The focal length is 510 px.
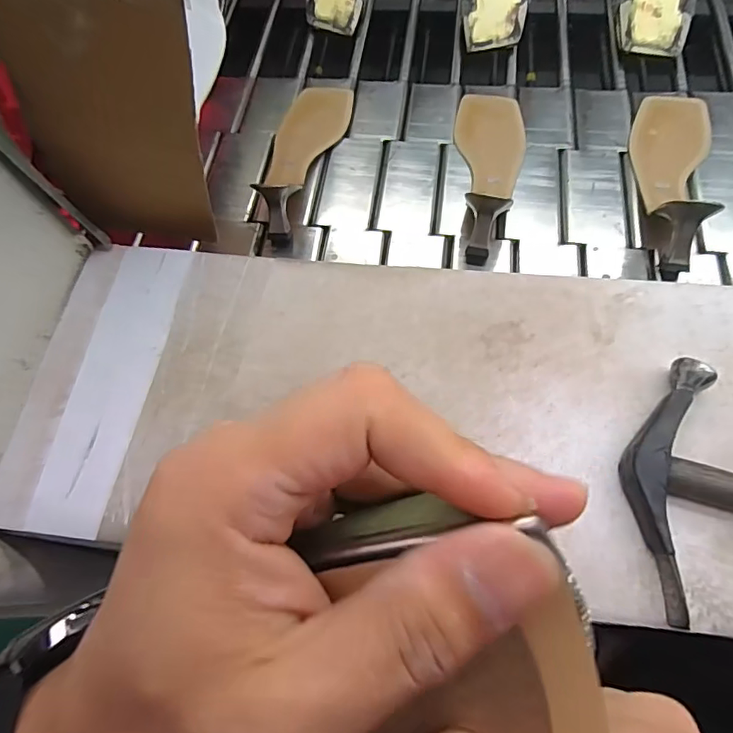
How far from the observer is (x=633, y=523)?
0.344 m

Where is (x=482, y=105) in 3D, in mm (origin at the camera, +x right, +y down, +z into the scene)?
(131, -297, 559)

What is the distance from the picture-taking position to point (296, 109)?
0.568 meters

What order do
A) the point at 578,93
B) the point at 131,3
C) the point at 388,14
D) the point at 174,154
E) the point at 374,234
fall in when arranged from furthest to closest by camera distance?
the point at 388,14, the point at 578,93, the point at 374,234, the point at 174,154, the point at 131,3

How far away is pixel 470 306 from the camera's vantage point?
0.411 meters

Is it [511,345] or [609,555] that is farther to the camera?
[511,345]

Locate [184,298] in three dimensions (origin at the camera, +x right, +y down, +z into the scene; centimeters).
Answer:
(-15.5, -5.9, 42.8)

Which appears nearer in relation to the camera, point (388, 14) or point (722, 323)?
point (722, 323)

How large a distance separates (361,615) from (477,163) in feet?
1.700

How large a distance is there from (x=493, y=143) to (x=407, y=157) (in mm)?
93

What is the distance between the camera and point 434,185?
0.530 meters

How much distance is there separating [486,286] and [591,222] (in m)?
0.168

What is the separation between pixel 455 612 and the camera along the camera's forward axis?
103 millimetres

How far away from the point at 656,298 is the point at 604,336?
0.055 metres

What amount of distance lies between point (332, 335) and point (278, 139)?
0.283m

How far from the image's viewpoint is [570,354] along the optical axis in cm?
39.3

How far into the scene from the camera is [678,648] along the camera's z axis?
1.746 feet

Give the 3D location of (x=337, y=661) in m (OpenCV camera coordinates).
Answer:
(-0.006, 0.057, 0.101)

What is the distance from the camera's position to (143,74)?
0.344 m

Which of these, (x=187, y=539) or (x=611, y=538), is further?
(x=611, y=538)

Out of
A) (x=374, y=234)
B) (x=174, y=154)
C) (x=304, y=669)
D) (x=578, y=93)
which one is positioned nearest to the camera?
(x=304, y=669)

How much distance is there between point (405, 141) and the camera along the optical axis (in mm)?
558

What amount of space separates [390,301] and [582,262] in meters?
0.206
